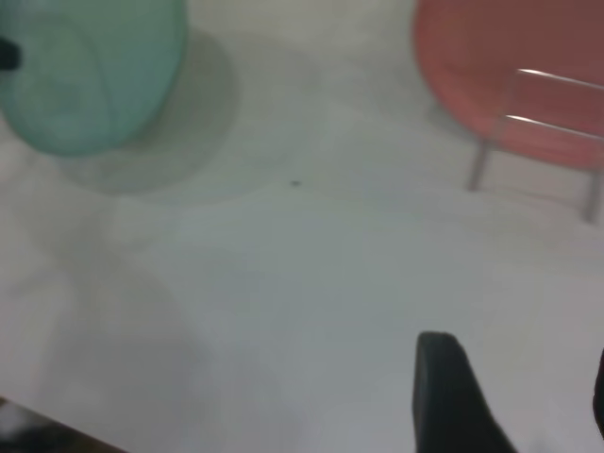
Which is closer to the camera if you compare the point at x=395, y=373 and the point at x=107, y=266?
The point at x=395, y=373

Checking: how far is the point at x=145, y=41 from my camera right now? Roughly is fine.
About 42 cm

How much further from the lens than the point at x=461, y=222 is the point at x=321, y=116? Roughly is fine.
About 7 cm

